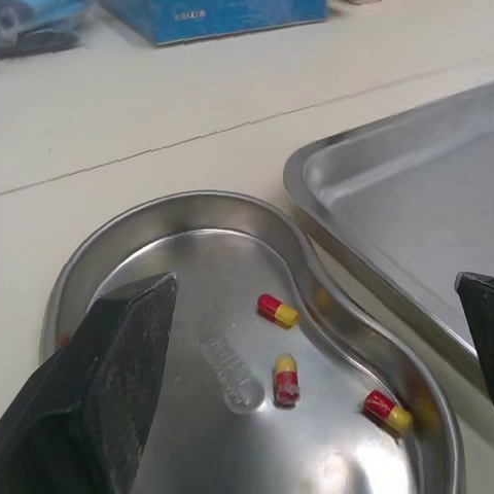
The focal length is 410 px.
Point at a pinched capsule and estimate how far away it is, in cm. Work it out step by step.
Position in the image: (286, 381)
Endpoints: (284, 354), (288, 405)
Apparent span = √((288 - 284)² + (405 - 354)²) = 51 px
True span ≈ 1.9 cm
Depth = focal length × true span / apparent span = 410 × 1.9 / 51 = 15.3 cm
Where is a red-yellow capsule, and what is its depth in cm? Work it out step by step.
Position in the image: (270, 306)
Endpoints: (258, 299), (296, 321)
Apparent span = √((296 - 258)² + (321 - 299)²) = 44 px
True span ≈ 1.9 cm
Depth = focal length × true span / apparent span = 410 × 1.9 / 44 = 17.7 cm
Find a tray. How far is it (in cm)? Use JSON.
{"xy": [219, 437], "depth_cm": 14.1}
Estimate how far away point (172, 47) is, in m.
0.411
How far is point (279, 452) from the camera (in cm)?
13.7
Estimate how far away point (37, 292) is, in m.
0.176
